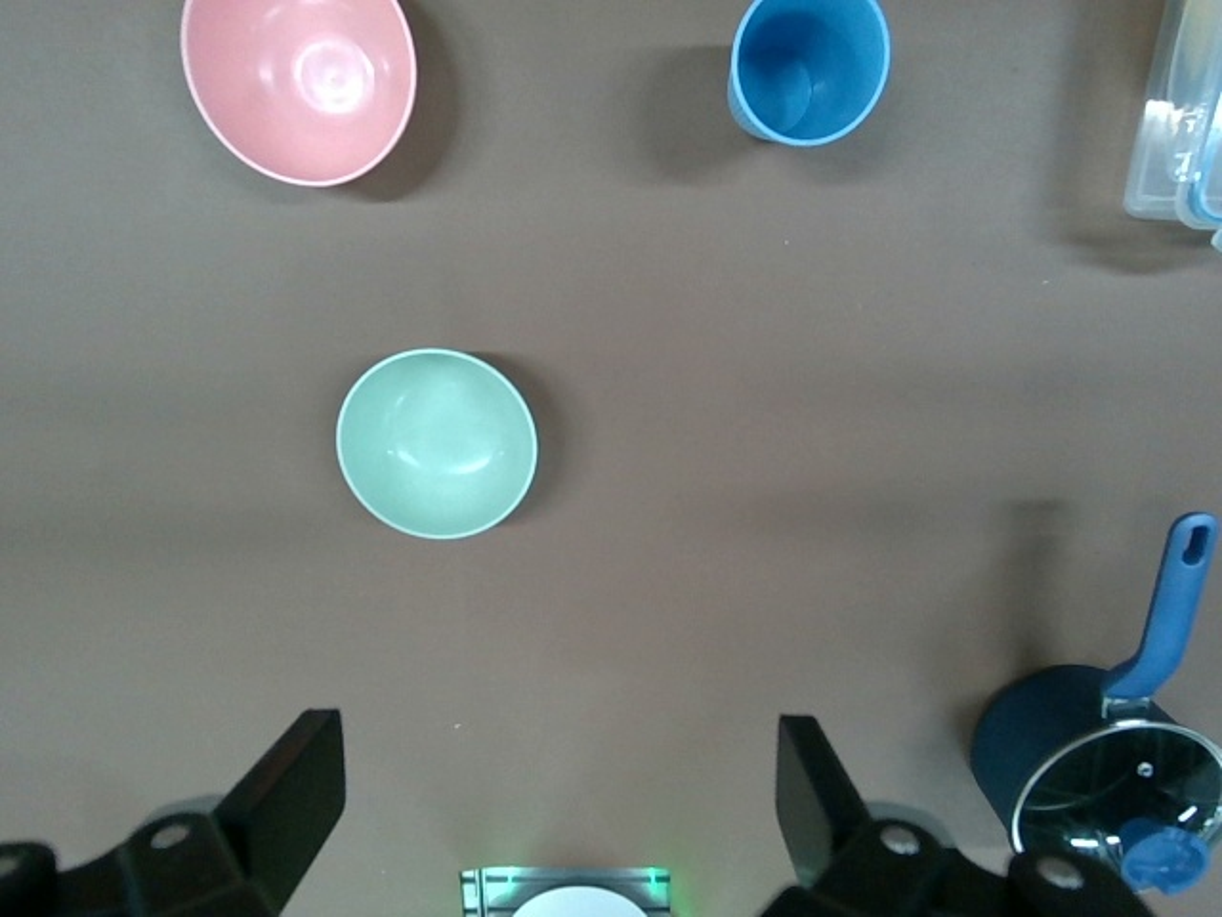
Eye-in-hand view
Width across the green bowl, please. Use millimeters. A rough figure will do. 141
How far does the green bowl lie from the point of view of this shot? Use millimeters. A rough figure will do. 557
